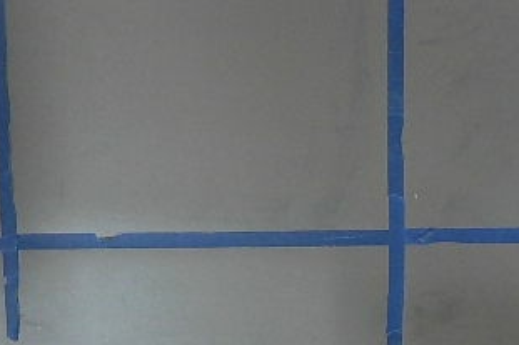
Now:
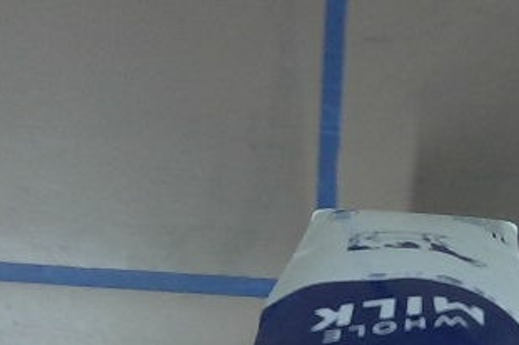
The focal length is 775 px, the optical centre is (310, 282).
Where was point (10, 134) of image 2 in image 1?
[147, 131]
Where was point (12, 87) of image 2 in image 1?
[148, 94]
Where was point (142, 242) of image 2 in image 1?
[253, 209]
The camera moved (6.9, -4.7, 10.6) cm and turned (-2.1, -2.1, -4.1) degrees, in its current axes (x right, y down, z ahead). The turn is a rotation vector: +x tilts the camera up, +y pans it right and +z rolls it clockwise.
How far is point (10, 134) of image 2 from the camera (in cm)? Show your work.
Match in image 1: (147, 131)
Lens distortion: small
Corrected for the turn = (147, 131) rotated by (2.1, 2.1, 4.1) degrees = (187, 92)
Disparity in x = 187 - 10 = 177 px
Pixels from centre = 187 - 310 = -123 px
Depth = (focal length * move right - pixels from centre * move ahead) / disparity = (775 * 6.9 - (-123) * 10.6) / 177 = (5347.5 - (-1303.8)) / 177 = 6651.3 / 177 = 37.6 cm
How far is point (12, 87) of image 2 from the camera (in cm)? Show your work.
Match in image 1: (148, 94)
Lens distortion: small
Corrected for the turn = (148, 94) rotated by (2.1, 2.1, 4.1) degrees = (191, 55)
Disparity in x = 191 - 12 = 179 px
Pixels from centre = 191 - 310 = -119 px
Depth = (focal length * move right - pixels from centre * move ahead) / disparity = (775 * 6.9 - (-119) * 10.6) / 179 = (5347.5 - (-1261.4)) / 179 = 6608.9 / 179 = 36.9 cm
